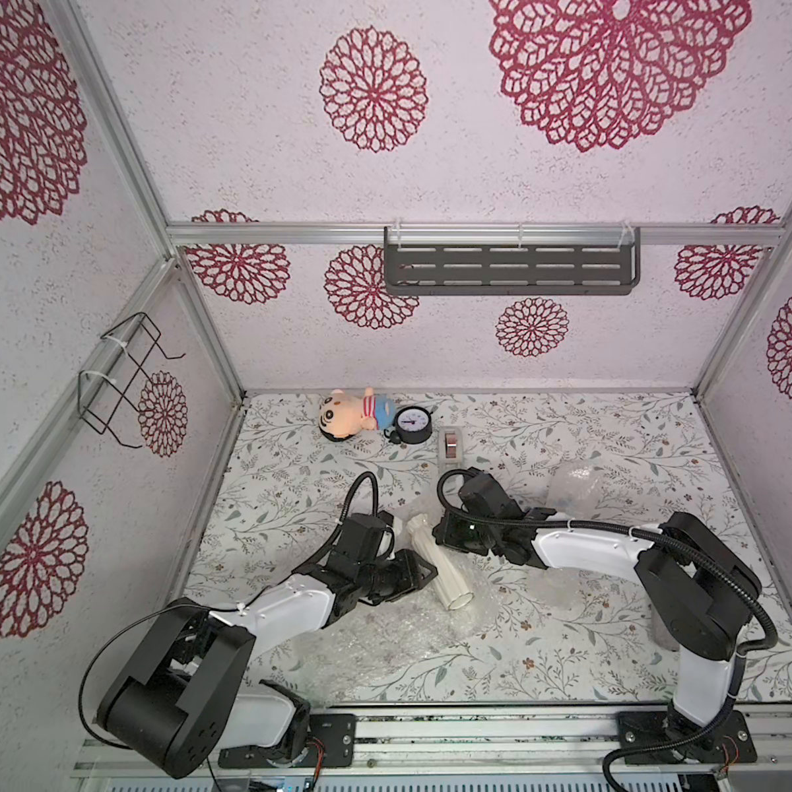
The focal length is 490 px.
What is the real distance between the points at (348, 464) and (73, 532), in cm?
50.6
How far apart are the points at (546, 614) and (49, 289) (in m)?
0.927
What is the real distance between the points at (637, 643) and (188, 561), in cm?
85.9
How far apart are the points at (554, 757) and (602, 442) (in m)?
0.648
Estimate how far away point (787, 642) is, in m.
0.856
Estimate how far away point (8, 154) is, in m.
0.624
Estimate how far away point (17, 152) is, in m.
0.638
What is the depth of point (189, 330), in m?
1.071
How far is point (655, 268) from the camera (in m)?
1.031
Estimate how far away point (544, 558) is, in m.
0.664
